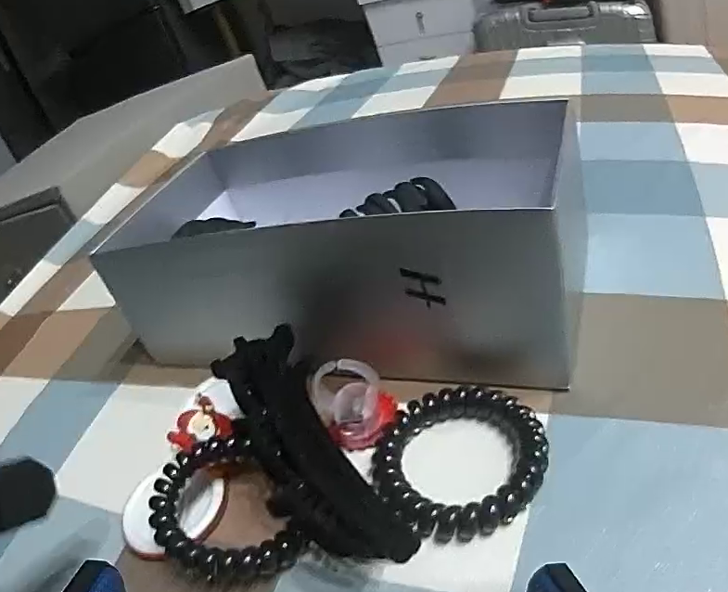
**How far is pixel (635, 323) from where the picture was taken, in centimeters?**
18.9 cm

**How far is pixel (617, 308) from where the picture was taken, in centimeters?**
19.8 cm

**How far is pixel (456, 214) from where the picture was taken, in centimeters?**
15.1 cm

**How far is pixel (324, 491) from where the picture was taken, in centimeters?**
13.2 cm

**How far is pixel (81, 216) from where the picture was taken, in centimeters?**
50.2 cm

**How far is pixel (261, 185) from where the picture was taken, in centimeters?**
28.8 cm

